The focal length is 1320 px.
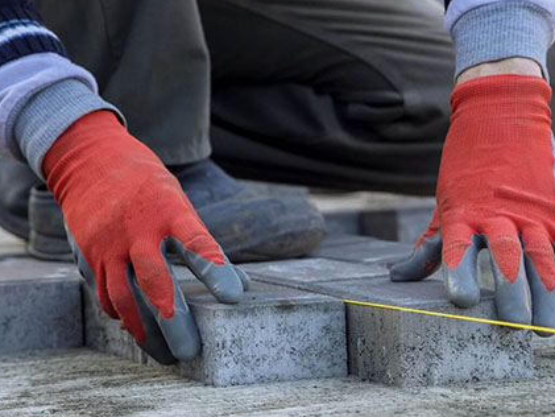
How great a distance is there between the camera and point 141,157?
1.82 metres

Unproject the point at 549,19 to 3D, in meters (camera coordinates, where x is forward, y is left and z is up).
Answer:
(1.89, -0.39, 0.27)

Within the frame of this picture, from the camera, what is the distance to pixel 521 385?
1.59 meters

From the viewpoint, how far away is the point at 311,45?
112 inches

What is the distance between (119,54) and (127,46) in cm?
2

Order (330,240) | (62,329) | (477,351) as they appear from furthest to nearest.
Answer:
(330,240)
(62,329)
(477,351)

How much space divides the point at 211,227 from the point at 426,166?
2.80ft

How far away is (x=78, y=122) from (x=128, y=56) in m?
0.53

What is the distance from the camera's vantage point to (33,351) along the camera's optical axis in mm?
2148

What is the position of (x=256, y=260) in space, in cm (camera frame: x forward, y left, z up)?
(226, 4, -9)

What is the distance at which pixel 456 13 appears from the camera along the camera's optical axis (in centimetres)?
191

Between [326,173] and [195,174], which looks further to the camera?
[326,173]

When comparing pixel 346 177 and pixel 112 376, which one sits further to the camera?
pixel 346 177

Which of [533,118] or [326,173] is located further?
[326,173]

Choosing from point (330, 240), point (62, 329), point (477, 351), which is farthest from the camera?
point (330, 240)

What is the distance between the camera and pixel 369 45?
2853 mm

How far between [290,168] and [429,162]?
12.3 inches

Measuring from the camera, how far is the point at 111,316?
5.96 feet

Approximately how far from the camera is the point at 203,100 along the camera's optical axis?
2371 millimetres

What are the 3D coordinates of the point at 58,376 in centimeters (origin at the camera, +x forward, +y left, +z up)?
(187, 31, -24)

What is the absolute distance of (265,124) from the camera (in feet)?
9.56

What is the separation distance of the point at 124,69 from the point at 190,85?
12 cm

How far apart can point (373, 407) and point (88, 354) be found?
71 centimetres
